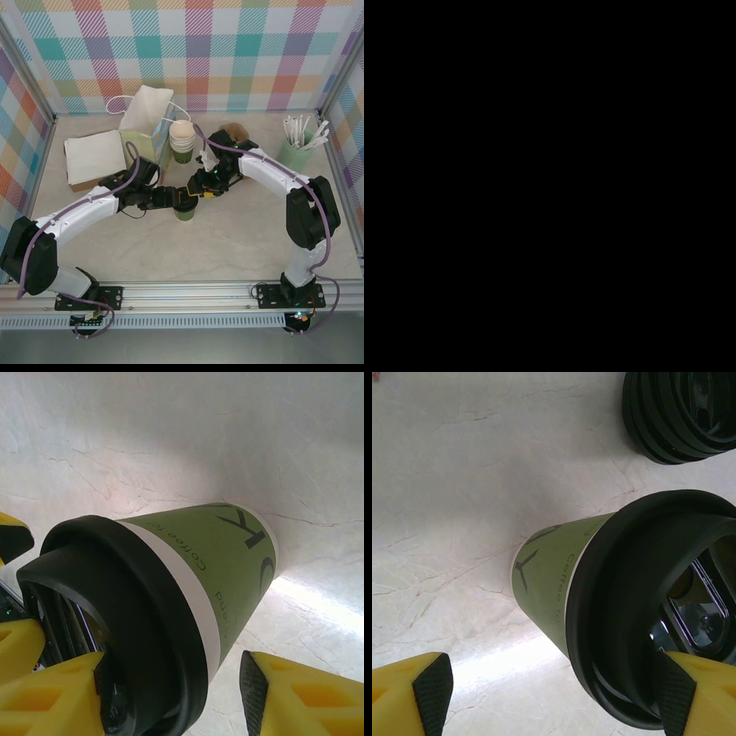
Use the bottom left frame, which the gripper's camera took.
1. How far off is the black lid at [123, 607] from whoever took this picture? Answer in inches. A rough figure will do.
Its depth is about 3 in.
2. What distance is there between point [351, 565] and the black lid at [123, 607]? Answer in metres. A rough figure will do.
0.13 m
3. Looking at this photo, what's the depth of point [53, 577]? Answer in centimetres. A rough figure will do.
I'd say 9 cm.
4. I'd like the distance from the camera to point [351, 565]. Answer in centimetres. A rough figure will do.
The depth is 16 cm.
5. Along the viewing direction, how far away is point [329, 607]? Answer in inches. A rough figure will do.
Somewhere near 7 in.
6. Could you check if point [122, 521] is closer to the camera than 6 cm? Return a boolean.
False
